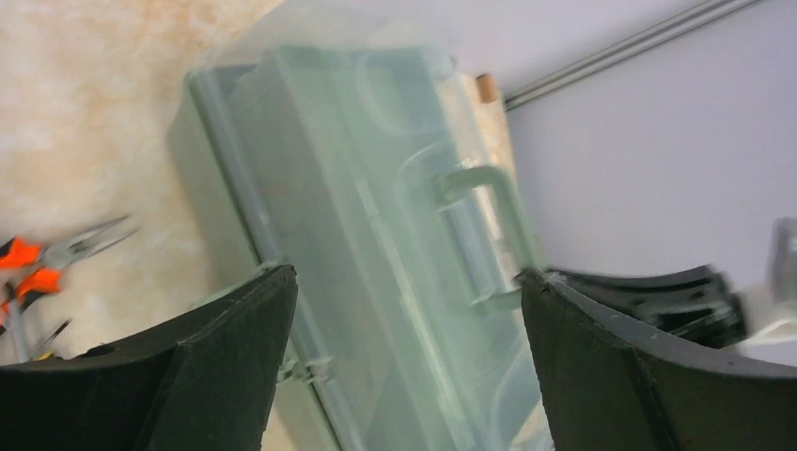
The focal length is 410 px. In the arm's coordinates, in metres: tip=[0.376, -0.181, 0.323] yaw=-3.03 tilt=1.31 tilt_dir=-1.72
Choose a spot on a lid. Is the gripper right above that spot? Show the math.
Lid: pixel (419, 390)
Going straight down, the gripper lands at: (164, 327)
Offset right in the picture ≈ 0.126 m
Offset up in the picture ≈ -0.047 m
Picture right, in the arm's axes = (cos(yaw), sin(yaw)) = (cos(-3.03), sin(-3.03)) = (-0.994, -0.111)
Picture up, in the arm's axes = (-sin(yaw), cos(yaw)) = (0.111, -0.994)
Move = offset right × picture right + offset up × picture up = 0.126 × (-0.994, -0.111) + (-0.047) × (0.111, -0.994) = (-0.130, 0.033) m
Goal = tip + move = (0.376, -0.181) + (-0.130, 0.033) = (0.246, -0.148) m
Length of the move = √((-0.130)² + 0.033²) = 0.134 m
Lined up (within 0.02 m)? 0.134 ≥ 0.02, so no
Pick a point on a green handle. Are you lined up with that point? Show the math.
Green handle: pixel (513, 213)
Going straight down, the gripper lands at: (164, 327)
Offset right in the picture ≈ 0.146 m
Offset up in the picture ≈ 0.075 m
Picture right, in the arm's axes = (cos(yaw), sin(yaw)) = (cos(-3.03), sin(-3.03)) = (-0.994, -0.111)
Picture up, in the arm's axes = (-sin(yaw), cos(yaw)) = (0.111, -0.994)
Move = offset right × picture right + offset up × picture up = 0.146 × (-0.994, -0.111) + 0.075 × (0.111, -0.994) = (-0.137, -0.091) m
Goal = tip + move = (0.376, -0.181) + (-0.137, -0.091) = (0.239, -0.272) m
Length of the move = √((-0.137)² + (-0.091)²) = 0.164 m
Lined up (within 0.02 m)? 0.164 ≥ 0.02, so no
